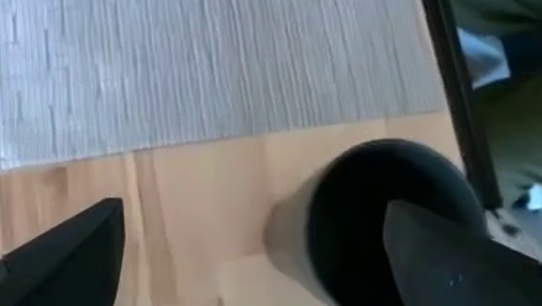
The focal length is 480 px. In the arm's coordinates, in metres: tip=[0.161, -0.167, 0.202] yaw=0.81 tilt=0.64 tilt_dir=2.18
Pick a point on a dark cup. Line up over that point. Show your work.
Dark cup: at (387, 170)
Spot straight below the gripper: (191, 260)
Gap right in the picture ≈ 0.083 m
Gap up in the picture ≈ 0.036 m
Picture right, in the arm's axes = (cos(yaw), sin(yaw)) = (cos(0.81), sin(0.81)) = (0.689, 0.724)
Picture up, in the arm's axes = (-sin(yaw), cos(yaw)) = (-0.724, 0.689)
Move = gap right * picture right + gap up * picture up = 0.083 * (0.689, 0.724) + 0.036 * (-0.724, 0.689) = (0.031, 0.085) m
New position = tip + move = (0.161, -0.167) + (0.031, 0.085) = (0.192, -0.082) m
Distance to move = sqrt(0.031^2 + 0.085^2) = 0.090 m
Lined up to begin with (within 0.02 m)? 0.090 >= 0.02, so no
